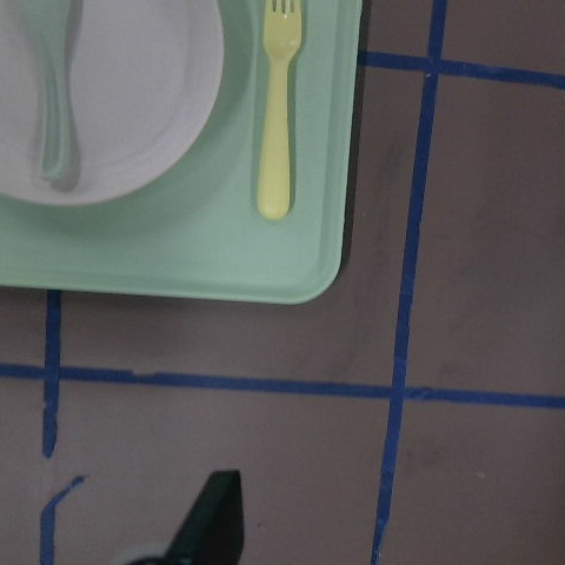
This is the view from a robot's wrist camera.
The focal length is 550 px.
(1) Advance the TCP 5.6 inches along its approach direction: would it remain short of the fork located at 281,40? Yes or no?
Solution: yes
(2) Need the vertical delta between the gripper's pointing axis and the fork located at 281,40 in end-effector coordinates.
Solution: up 7.8 inches
(3) In which direction and by how much should the end effector translate sideways to align with the fork located at 281,40?
Solution: left 2.7 inches
